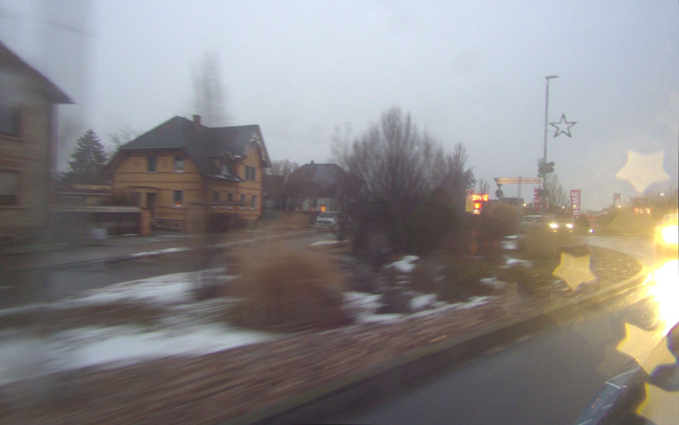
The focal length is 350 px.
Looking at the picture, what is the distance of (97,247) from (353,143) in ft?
43.3

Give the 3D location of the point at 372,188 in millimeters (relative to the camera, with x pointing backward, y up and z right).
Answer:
(-20494, 1114, 2225)

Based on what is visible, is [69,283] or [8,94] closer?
[8,94]

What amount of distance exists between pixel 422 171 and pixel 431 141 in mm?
1649

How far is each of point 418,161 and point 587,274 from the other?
1038 centimetres

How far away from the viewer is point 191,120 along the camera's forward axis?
6565mm

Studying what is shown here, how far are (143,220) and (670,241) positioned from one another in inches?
1067

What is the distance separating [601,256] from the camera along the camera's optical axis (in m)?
10.9

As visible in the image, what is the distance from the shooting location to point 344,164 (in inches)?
684

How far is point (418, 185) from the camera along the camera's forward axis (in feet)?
56.4

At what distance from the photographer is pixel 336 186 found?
16877mm

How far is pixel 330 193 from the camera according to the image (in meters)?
17.0

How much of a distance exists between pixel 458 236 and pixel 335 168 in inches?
389

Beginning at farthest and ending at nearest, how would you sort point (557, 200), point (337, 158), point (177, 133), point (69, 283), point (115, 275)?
point (557, 200), point (337, 158), point (115, 275), point (69, 283), point (177, 133)

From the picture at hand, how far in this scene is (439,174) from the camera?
1936 cm

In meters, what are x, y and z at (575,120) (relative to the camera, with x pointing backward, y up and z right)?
(-18.39, 4.41, 12.61)

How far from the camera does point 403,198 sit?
17.0m

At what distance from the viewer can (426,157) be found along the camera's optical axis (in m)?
18.6

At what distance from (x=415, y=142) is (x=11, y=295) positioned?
2048cm

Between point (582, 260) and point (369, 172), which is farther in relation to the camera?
point (369, 172)

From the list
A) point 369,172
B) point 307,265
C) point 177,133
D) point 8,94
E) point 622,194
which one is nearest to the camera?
point 8,94

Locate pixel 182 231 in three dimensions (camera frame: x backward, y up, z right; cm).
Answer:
(-662, -41, -288)
